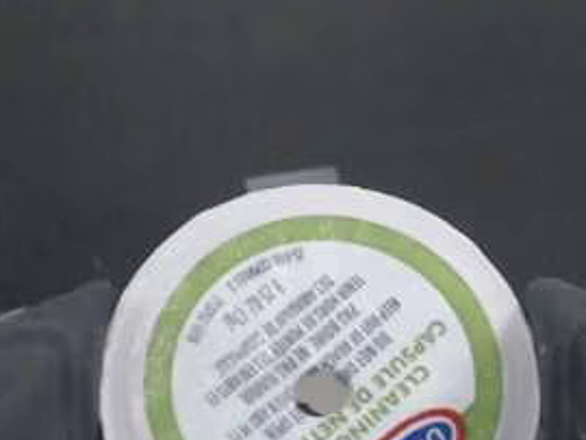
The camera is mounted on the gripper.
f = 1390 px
1. How far away from the viewer does point (116, 122) sit? I need it in centimeters. Just the number.
28.0
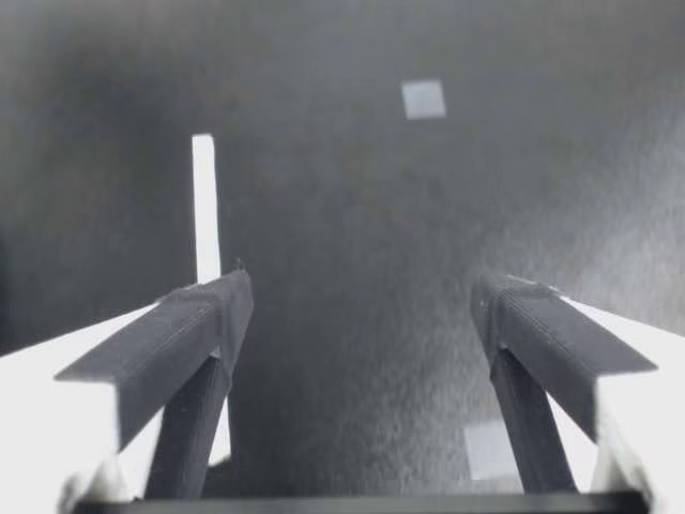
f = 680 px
2. How far away from the viewer does point (231, 442) sit? I need it in centimeters. Just the number.
26.8
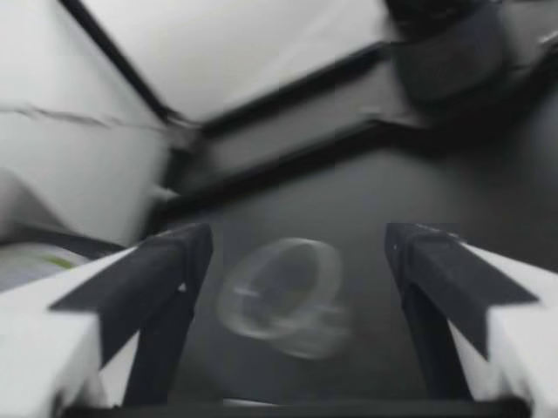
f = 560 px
3. How far away from the viewer does point (538, 210) sit? I need it in centimeters. Just the number.
44.1
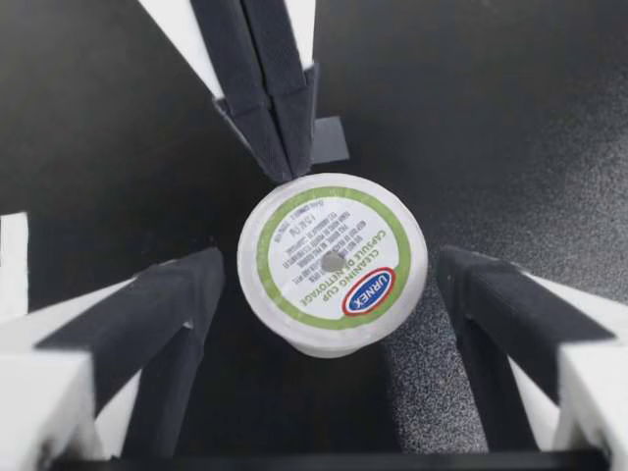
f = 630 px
4. How far away from the viewer does point (305, 150) sit? I need it in centimeters. Just the number.
16.6
